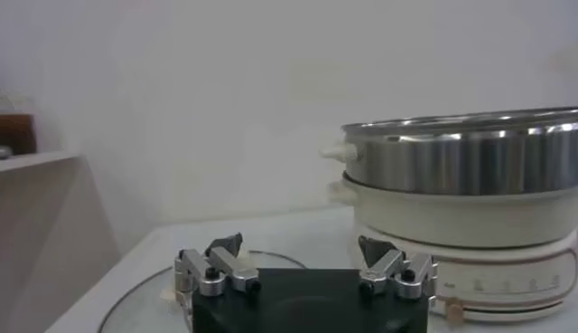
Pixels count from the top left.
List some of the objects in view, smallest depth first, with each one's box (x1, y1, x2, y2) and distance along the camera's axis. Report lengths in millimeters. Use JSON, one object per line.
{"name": "stainless steel steamer pot", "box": [342, 107, 578, 195], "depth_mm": 284}
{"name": "white electric cooker", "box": [321, 107, 578, 323], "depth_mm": 286}
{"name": "brown wooden box", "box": [0, 114, 37, 155], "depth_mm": 643}

